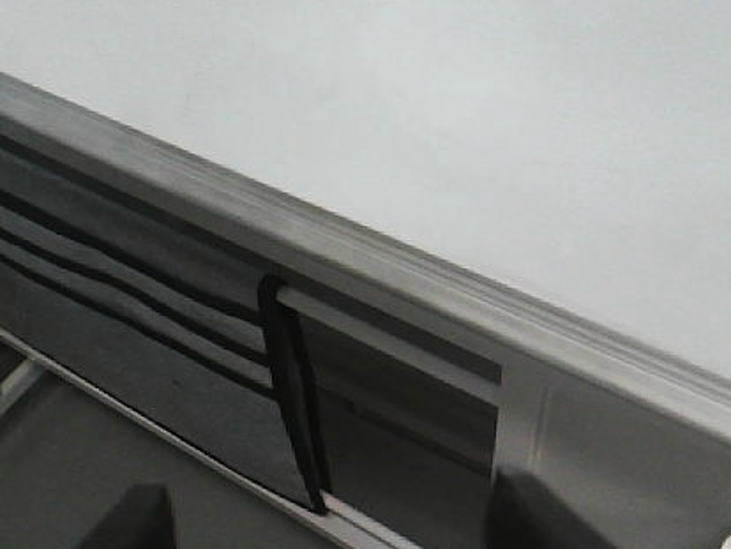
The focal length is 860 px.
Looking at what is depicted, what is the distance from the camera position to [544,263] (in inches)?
11.50

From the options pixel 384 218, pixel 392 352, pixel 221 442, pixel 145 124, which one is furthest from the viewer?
pixel 221 442

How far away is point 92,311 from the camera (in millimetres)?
615

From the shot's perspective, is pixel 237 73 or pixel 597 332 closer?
pixel 597 332

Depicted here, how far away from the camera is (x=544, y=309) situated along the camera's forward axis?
294mm

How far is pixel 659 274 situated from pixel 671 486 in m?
0.150

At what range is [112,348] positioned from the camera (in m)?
0.651

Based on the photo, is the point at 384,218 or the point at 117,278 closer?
the point at 384,218

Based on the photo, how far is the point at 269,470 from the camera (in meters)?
0.649

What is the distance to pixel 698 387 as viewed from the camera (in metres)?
0.274

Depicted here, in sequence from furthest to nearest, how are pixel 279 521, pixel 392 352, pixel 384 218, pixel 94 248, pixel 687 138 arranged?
1. pixel 279 521
2. pixel 94 248
3. pixel 392 352
4. pixel 384 218
5. pixel 687 138

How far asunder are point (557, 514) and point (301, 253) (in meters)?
0.250

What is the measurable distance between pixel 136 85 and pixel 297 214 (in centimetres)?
9.4

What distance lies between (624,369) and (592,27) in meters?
0.108

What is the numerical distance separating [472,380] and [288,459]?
236 millimetres

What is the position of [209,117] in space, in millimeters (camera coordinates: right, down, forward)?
(-63, -63, 350)

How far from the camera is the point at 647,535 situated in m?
0.426

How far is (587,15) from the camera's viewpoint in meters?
0.270

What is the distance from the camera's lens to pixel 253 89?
33.7 cm

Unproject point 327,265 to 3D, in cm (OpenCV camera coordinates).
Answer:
(-1.5, -0.3, 33.7)

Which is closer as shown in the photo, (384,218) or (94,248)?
(384,218)

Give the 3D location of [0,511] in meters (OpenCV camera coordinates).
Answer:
(-0.499, 0.324, 1.164)

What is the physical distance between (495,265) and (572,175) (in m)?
0.041
